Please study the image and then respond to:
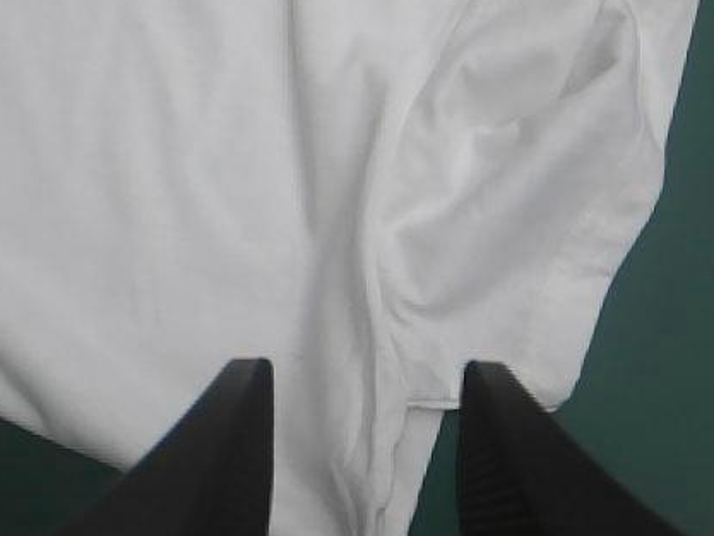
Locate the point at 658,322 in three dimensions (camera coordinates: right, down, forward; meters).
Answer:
(0.112, 0.020, 0.319)

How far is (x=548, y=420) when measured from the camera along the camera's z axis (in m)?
0.102

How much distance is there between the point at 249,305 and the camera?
0.326 meters

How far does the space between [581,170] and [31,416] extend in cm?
22.7

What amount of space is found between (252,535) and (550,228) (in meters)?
0.236

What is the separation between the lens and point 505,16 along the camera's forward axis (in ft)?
1.104

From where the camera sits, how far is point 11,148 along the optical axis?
34.2 cm

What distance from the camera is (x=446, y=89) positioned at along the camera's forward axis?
1.081 feet

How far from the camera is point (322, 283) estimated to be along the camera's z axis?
1.058ft

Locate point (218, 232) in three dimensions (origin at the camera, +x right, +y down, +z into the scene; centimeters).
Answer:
(-5.4, -1.4, 33.2)

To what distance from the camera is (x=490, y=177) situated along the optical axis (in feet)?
1.057

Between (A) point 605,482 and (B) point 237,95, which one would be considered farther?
(B) point 237,95

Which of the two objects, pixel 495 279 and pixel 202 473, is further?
pixel 495 279

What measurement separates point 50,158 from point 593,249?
8.57 inches

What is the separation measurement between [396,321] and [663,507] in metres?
0.113

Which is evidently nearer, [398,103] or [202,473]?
[202,473]

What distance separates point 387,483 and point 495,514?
8.12 inches

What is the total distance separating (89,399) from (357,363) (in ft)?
0.325

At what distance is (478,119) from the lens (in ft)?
1.080

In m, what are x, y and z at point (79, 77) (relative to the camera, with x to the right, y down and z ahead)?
(-0.115, -0.079, 0.346)

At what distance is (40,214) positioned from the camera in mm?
336
